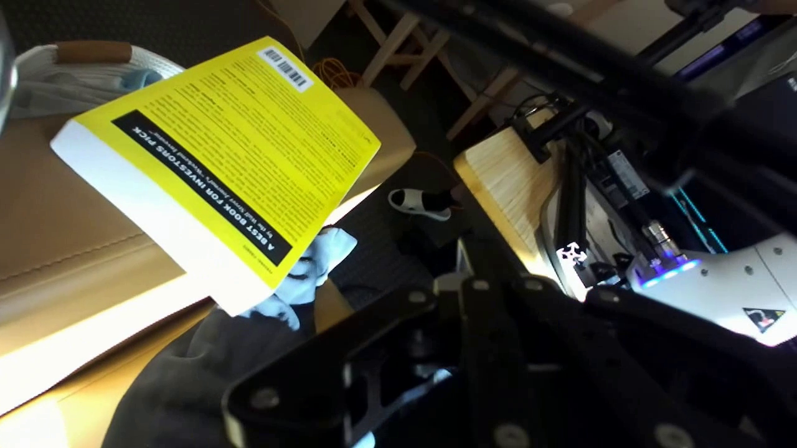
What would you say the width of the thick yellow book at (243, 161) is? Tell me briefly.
Around 137 mm across.
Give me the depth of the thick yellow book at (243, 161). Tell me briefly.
Looks like 298 mm.
